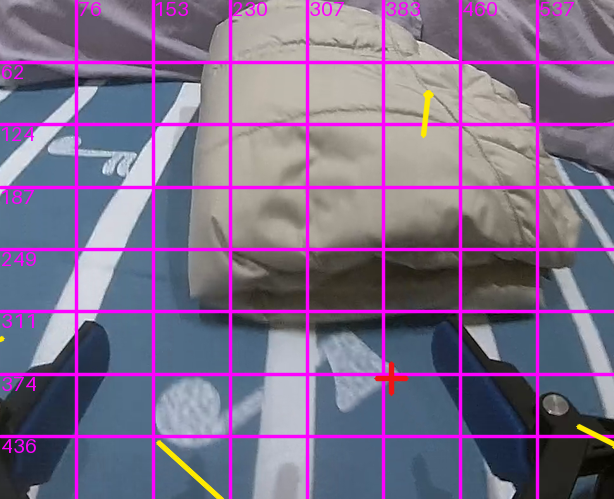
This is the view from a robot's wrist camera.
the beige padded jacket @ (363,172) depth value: 192mm
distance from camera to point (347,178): 191mm
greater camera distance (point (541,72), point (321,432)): point (541,72)
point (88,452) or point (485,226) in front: point (88,452)
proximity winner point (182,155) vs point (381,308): point (381,308)
